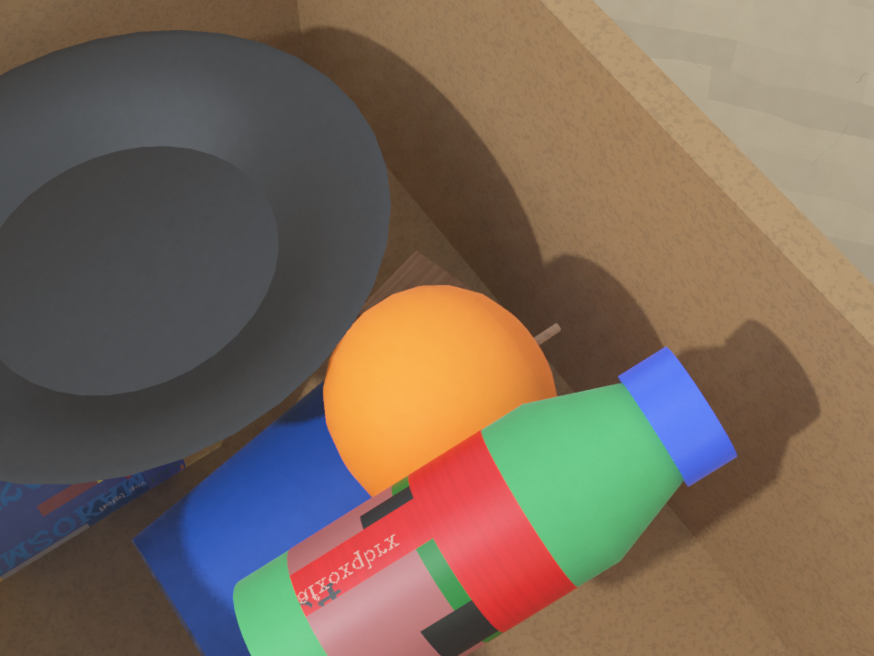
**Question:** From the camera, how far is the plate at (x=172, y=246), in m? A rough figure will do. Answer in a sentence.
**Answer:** I'd estimate 0.39 m.

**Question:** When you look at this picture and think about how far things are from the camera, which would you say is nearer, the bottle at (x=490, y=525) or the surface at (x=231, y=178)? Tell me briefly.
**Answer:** Going with the bottle at (x=490, y=525).

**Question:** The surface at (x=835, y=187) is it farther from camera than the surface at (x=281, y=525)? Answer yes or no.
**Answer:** Yes

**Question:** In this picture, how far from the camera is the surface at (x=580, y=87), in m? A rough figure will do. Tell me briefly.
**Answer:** About 0.36 m from the camera.

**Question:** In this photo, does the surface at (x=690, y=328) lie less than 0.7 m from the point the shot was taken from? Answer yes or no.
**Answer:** Yes

